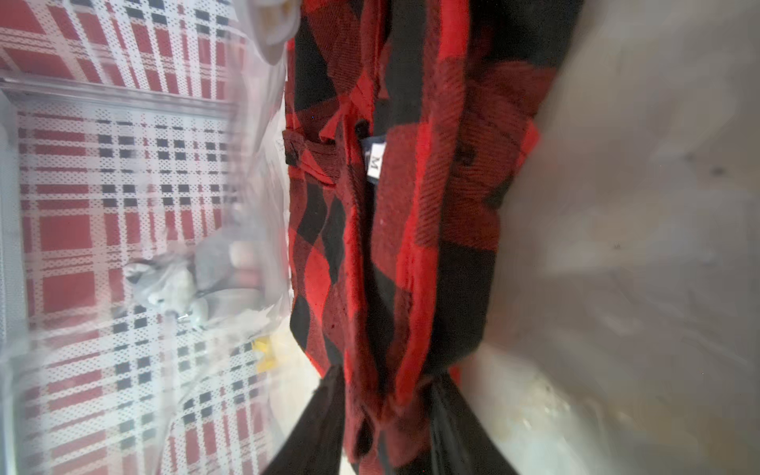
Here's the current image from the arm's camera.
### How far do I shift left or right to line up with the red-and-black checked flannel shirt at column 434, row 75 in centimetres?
right 1.2 centimeters

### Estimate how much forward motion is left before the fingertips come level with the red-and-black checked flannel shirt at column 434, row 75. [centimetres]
1.4 centimeters

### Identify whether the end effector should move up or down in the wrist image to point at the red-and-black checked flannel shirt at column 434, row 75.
up

